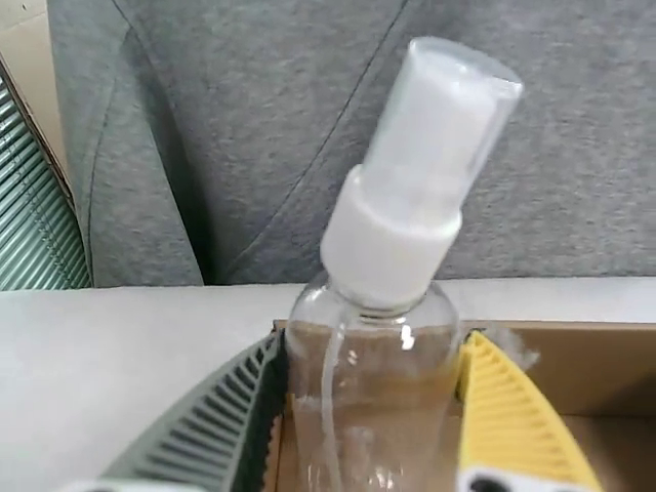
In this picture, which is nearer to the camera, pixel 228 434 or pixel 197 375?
pixel 228 434

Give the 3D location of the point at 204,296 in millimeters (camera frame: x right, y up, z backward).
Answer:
(-66, -25, -245)

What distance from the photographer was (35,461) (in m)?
0.180

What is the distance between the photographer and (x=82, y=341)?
0.224 metres

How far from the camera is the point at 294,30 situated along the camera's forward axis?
0.204 metres

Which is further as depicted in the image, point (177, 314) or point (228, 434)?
point (177, 314)

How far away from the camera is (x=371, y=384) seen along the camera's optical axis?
102 millimetres

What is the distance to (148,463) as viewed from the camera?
0.248 feet

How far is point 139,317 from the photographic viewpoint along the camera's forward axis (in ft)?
0.767

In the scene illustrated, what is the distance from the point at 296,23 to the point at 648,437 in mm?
223

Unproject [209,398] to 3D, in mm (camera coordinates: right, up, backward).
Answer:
(-23, -29, -91)

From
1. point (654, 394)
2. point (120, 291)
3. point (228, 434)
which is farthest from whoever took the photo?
point (120, 291)

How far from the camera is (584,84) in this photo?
21.6 cm

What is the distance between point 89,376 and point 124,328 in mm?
28

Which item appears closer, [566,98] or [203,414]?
[203,414]

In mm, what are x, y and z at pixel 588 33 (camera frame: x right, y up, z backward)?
(113, 94, -202)

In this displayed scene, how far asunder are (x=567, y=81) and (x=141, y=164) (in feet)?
0.680

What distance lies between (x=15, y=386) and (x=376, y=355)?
0.613 ft

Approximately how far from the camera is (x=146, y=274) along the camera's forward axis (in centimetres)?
25.7

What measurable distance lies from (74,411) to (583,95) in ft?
0.881

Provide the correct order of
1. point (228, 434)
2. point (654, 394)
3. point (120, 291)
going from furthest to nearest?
point (120, 291) → point (654, 394) → point (228, 434)

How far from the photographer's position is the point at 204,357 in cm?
21.5
